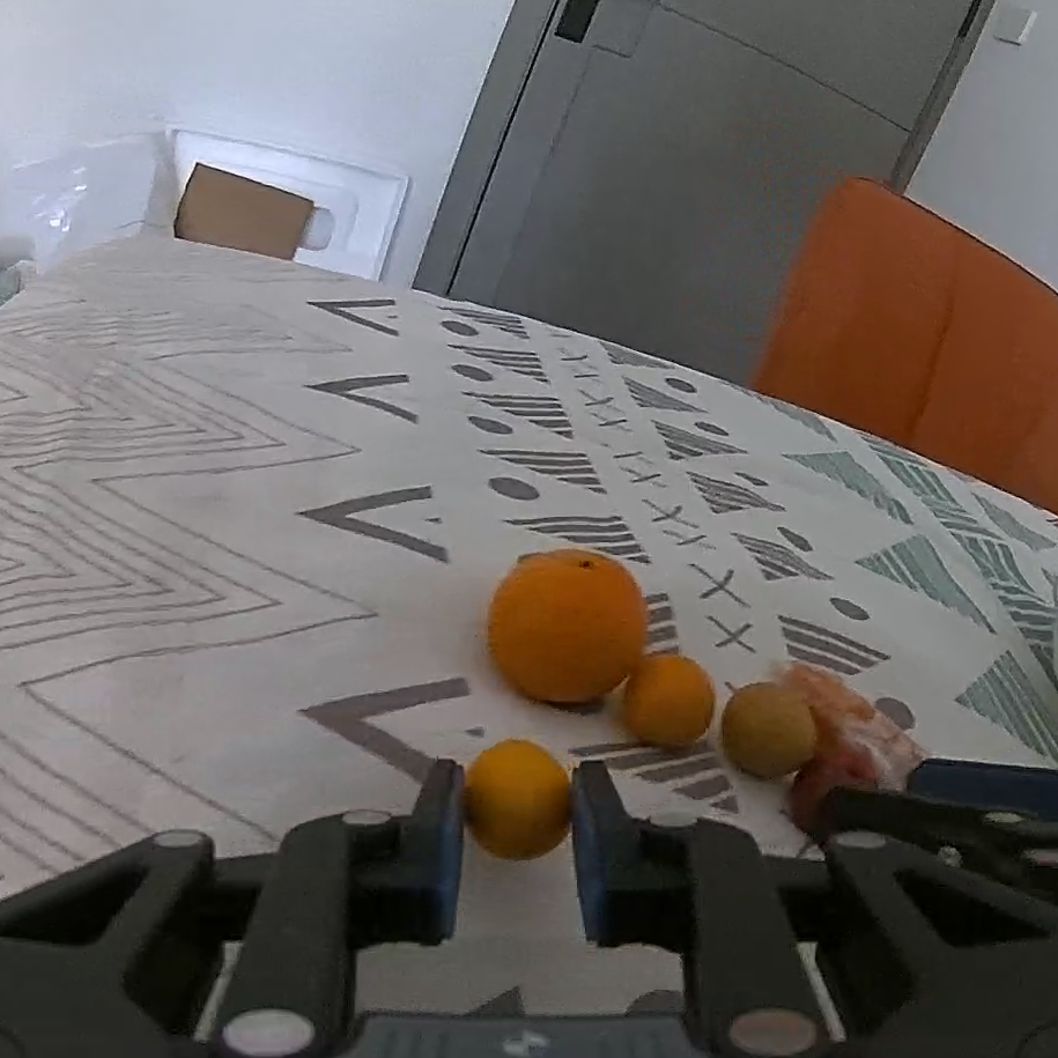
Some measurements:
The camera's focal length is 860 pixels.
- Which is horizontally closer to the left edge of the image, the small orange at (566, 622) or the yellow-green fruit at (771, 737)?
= the small orange
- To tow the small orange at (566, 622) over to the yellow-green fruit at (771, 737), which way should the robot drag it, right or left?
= right
